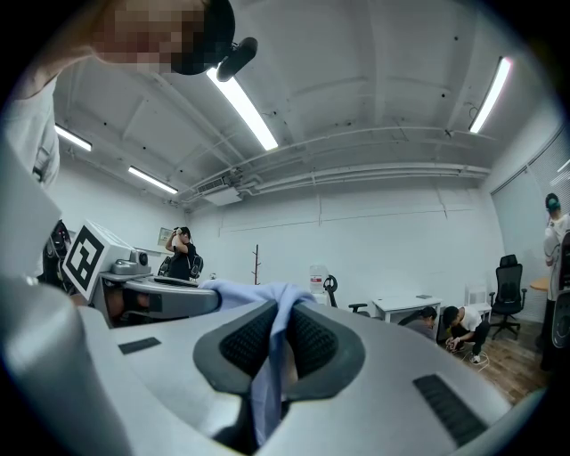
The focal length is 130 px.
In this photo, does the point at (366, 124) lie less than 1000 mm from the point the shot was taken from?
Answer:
No
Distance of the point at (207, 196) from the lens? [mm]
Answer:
Roughly 2790 mm
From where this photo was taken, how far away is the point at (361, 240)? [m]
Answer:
Roughly 2.043 m
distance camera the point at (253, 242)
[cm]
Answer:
Roughly 277.3 cm
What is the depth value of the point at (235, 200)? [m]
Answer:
Roughly 2.987 m
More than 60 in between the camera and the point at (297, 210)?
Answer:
Yes
